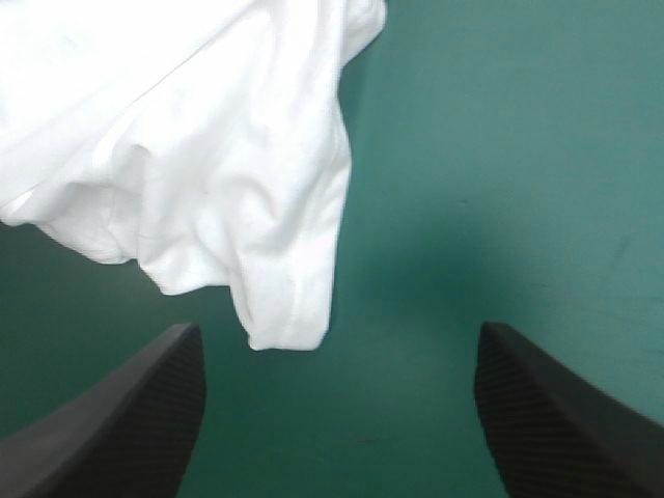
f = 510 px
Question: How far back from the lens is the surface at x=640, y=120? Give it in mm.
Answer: 218 mm

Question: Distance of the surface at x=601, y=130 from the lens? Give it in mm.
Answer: 222 mm

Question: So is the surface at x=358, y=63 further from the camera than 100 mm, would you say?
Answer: yes

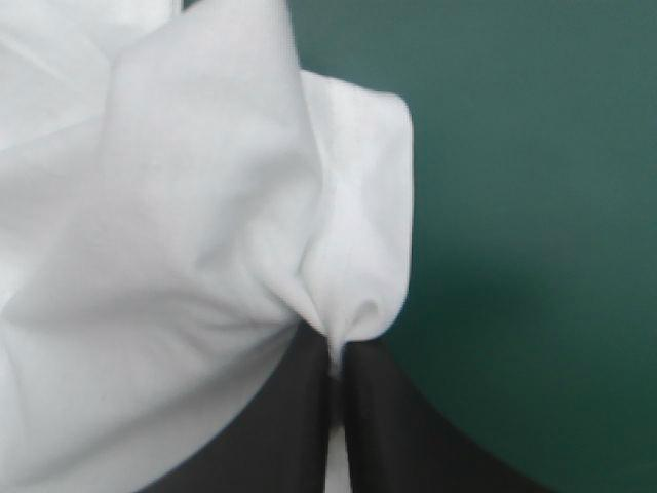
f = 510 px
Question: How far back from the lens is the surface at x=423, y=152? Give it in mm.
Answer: 143 mm

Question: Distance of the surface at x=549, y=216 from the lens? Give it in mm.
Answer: 143 mm

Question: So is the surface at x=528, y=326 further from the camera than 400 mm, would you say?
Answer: no

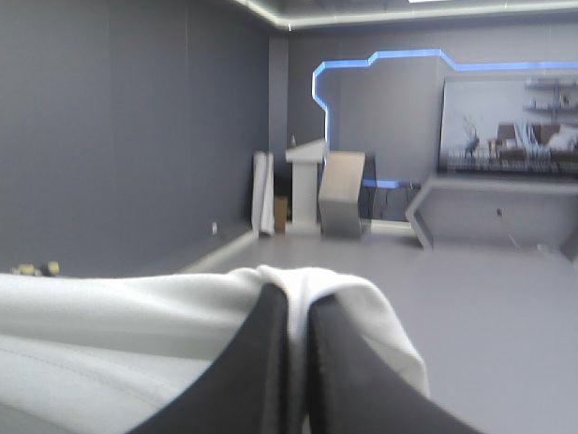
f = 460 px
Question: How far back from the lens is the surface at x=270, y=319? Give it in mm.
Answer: 98 mm

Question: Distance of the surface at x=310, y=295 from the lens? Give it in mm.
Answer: 109 mm

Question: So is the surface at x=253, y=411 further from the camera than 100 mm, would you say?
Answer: no

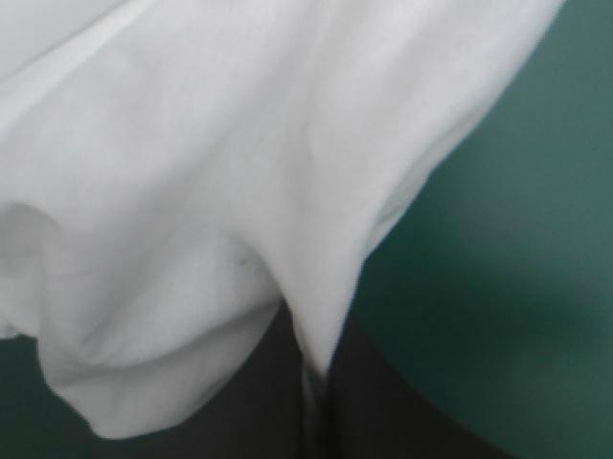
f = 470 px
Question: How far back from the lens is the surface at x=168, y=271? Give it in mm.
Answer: 124 mm

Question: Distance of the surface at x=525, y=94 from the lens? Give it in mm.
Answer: 113 mm

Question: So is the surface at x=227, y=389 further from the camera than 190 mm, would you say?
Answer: no

